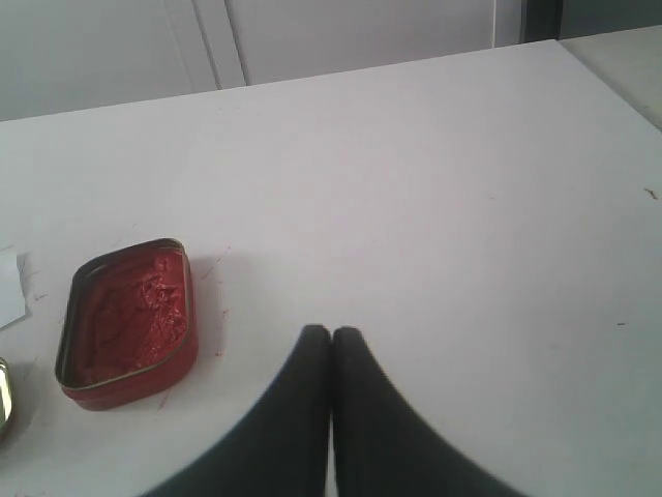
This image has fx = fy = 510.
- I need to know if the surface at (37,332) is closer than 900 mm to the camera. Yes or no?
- yes
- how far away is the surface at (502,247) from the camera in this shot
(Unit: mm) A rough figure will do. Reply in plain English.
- Somewhere near 383 mm.
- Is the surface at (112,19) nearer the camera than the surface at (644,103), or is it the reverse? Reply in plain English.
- Pretty sure it's the surface at (644,103).
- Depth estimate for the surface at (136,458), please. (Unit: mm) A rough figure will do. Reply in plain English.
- Somewhere near 291 mm.
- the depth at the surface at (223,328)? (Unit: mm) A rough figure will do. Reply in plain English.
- About 360 mm.
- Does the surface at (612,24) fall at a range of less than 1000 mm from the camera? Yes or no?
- yes
